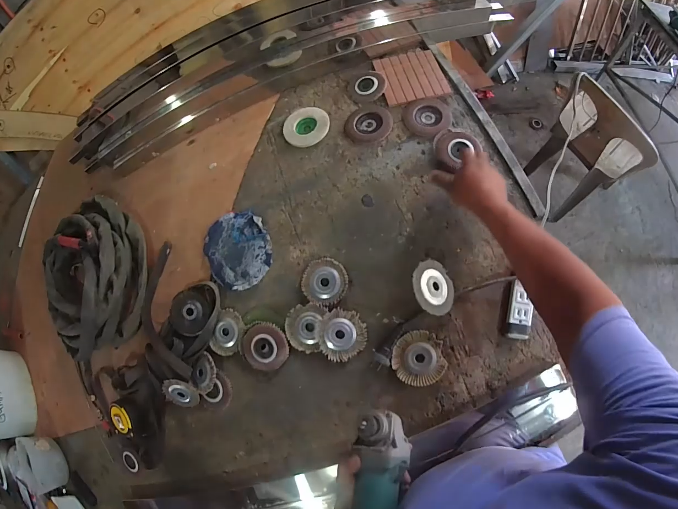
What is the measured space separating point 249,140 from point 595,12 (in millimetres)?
2053

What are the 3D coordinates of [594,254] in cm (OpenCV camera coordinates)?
(114.3, -0.1, 122.1)

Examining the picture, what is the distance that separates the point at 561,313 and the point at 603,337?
0.084 meters

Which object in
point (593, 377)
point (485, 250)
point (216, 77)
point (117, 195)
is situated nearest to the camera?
point (593, 377)

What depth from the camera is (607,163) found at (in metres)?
0.932

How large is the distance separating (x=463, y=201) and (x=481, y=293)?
0.176 meters

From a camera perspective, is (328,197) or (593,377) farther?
(328,197)

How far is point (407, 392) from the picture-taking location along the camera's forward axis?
0.531 meters

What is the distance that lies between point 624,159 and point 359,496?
4.658 ft

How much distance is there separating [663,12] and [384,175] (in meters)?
1.782

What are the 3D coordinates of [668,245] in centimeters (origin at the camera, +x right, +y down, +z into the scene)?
(168.7, -5.0, 114.1)

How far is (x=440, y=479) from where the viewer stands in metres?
0.359

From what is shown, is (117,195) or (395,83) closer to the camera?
(395,83)

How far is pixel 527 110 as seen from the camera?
143.5 cm

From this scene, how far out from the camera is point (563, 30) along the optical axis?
127.8 centimetres

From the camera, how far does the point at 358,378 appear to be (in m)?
0.550

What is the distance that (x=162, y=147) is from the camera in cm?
72.7

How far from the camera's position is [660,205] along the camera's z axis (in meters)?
1.216

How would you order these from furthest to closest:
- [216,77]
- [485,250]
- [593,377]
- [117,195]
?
[117,195], [216,77], [485,250], [593,377]

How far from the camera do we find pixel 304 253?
61.6 centimetres

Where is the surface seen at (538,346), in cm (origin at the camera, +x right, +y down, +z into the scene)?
(34.6, 16.7, 50.9)

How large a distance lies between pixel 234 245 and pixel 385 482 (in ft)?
1.552

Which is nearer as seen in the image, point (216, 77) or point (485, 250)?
point (485, 250)
